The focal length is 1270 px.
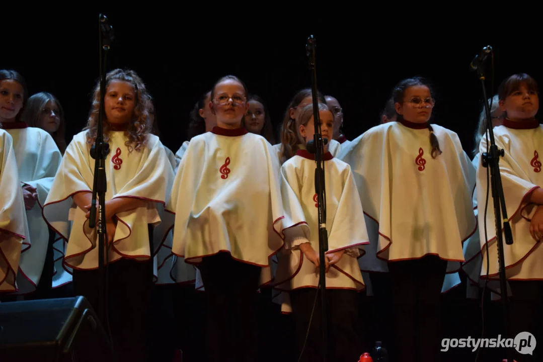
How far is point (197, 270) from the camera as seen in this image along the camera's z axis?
301 inches

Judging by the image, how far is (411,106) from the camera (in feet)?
25.7

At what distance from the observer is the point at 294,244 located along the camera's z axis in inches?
268

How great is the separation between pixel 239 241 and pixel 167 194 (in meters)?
0.70

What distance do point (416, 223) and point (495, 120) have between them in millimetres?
1607

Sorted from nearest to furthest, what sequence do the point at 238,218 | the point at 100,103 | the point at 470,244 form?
1. the point at 100,103
2. the point at 238,218
3. the point at 470,244

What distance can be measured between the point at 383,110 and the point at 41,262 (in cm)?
327

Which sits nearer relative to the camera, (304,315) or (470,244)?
(304,315)

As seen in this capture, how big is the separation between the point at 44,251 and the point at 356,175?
1989mm

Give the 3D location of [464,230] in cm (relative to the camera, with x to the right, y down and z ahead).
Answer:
(117, 30, 768)

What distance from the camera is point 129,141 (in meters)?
7.12

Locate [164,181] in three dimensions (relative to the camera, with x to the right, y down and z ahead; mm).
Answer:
(-592, 4, 7000)

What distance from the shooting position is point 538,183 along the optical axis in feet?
24.8

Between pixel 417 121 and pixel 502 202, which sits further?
pixel 417 121

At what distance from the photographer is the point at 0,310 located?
14.0 ft

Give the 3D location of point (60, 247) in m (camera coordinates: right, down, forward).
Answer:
(-1.34, 0.43, 8.09)

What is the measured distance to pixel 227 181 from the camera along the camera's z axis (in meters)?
6.99

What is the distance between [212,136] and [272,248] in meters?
0.78

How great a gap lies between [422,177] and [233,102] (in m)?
1.23

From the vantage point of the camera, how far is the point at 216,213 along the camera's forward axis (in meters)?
6.67

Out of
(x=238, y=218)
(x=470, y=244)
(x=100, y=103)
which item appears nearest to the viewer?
(x=100, y=103)

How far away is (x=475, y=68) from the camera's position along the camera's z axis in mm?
6484

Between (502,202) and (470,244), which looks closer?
(502,202)
